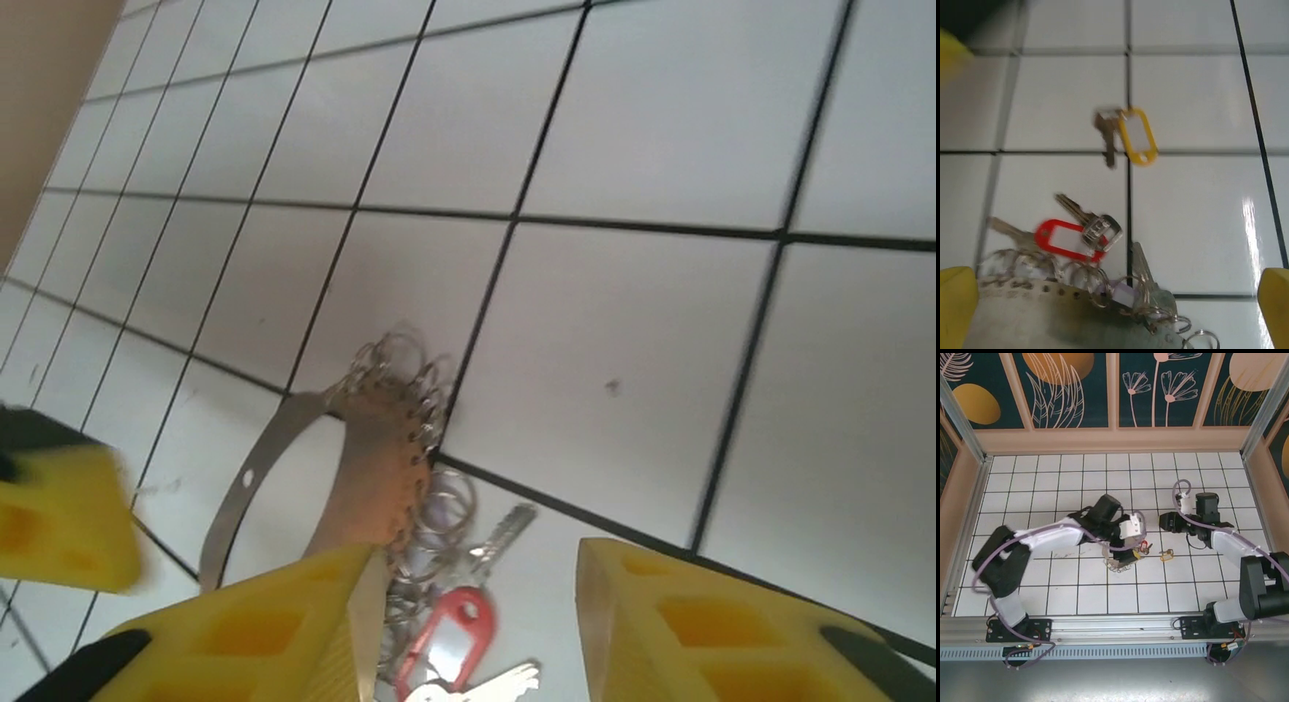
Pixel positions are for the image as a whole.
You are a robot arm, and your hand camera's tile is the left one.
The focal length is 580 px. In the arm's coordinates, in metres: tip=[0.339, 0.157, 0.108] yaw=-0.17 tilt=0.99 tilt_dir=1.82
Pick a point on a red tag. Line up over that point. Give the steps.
Red tag: at (446, 644)
Spot straight below the gripper: (656, 583)
Error right in the picture ≈ -0.075 m
Error up in the picture ≈ -0.017 m
Picture right, in the arm's axes = (cos(yaw), sin(yaw)) = (cos(-0.17), sin(-0.17)) = (0.986, -0.169)
Picture up, in the arm's axes = (-sin(yaw), cos(yaw)) = (0.169, 0.986)
Move = error right × picture right + error up × picture up = -0.075 × (0.986, -0.169) + (-0.017) × (0.169, 0.986) = (-0.077, -0.004) m
New position = tip + move = (0.339, 0.157) + (-0.077, -0.004) = (0.262, 0.153) m
Distance to move = √((-0.077)² + (-0.004)²) = 0.077 m
Lined up before the move (within 0.02 m)? 0.077 ≥ 0.02, so no
